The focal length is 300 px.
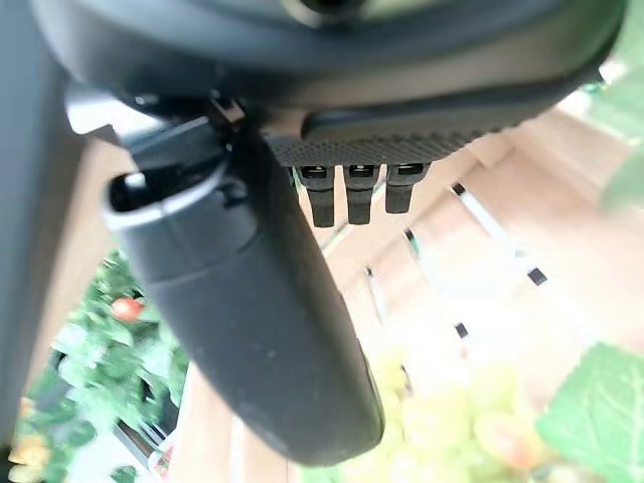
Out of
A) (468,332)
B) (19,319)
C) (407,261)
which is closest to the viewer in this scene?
(19,319)

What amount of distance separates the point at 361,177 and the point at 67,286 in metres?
0.171

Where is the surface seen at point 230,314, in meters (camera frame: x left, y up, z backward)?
(0.018, -0.013, -0.063)

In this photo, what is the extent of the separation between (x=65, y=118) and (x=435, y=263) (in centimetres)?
28.0

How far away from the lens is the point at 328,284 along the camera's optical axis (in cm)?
7.6

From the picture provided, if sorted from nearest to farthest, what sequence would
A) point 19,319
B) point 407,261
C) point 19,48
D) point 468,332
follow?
point 19,48, point 19,319, point 468,332, point 407,261

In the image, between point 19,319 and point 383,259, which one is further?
point 383,259

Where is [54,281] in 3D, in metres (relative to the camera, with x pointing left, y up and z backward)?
(0.140, -0.017, -0.161)

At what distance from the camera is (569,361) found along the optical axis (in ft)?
0.594

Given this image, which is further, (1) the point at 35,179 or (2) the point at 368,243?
(2) the point at 368,243

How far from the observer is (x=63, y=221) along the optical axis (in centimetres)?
14.5

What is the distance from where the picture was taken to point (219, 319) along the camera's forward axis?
6.2cm

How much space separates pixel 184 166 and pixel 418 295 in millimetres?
274

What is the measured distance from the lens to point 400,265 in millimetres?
325

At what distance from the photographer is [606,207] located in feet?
0.640

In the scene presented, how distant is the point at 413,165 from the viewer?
11.5 cm

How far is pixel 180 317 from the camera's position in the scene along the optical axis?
0.062 metres

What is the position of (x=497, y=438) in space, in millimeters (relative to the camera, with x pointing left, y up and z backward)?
(-102, -107, -171)

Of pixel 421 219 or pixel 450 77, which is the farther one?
pixel 421 219

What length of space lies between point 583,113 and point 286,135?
0.696 feet

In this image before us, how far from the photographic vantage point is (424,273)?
298 mm

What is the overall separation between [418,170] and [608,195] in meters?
0.162

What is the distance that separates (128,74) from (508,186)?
0.941ft
